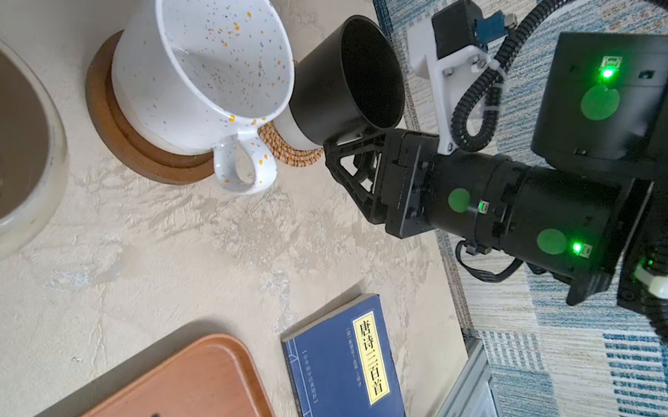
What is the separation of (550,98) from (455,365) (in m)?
0.472

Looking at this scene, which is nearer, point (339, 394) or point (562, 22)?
point (339, 394)

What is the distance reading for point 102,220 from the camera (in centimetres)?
24.5

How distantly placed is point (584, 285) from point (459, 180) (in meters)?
0.091

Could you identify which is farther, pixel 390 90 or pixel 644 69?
pixel 390 90

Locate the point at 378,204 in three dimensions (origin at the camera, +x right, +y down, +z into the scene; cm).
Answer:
(3.2, -0.2, 26.5)

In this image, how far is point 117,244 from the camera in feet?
0.816

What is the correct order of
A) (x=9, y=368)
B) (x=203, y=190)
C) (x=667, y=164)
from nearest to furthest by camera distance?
(x=667, y=164), (x=9, y=368), (x=203, y=190)

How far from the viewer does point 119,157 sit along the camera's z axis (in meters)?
0.257

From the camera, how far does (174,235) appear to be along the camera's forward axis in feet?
0.911

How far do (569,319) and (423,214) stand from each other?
42.9cm

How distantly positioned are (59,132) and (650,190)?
10.90 inches

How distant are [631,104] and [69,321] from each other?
32.4cm

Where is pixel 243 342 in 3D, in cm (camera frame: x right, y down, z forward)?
(-7.7, 10.8, 30.5)

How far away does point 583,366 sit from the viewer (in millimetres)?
541

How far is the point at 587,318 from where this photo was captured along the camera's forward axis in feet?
1.701

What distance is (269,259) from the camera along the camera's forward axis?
0.337 m

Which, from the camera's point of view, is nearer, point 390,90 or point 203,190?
point 203,190

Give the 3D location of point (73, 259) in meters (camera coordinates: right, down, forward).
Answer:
(-0.165, 0.031, 0.230)

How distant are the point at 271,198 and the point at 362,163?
0.092 meters

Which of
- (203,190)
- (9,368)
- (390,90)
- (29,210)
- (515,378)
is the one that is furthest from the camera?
(515,378)

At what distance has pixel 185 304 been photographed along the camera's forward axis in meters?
0.275

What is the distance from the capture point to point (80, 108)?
0.815 ft
